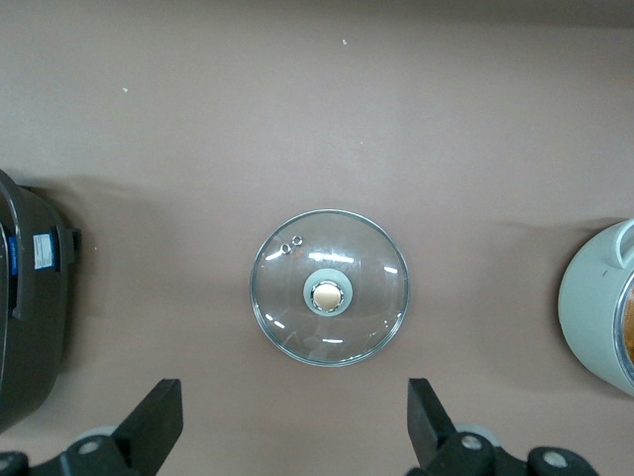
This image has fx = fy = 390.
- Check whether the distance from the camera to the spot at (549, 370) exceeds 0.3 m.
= Yes.
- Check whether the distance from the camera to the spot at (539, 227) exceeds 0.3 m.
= Yes.
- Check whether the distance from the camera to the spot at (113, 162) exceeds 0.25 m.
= Yes.
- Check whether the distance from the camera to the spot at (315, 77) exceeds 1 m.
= No.
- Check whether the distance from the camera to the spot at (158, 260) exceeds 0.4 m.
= Yes.
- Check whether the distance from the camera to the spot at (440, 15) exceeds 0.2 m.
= Yes.
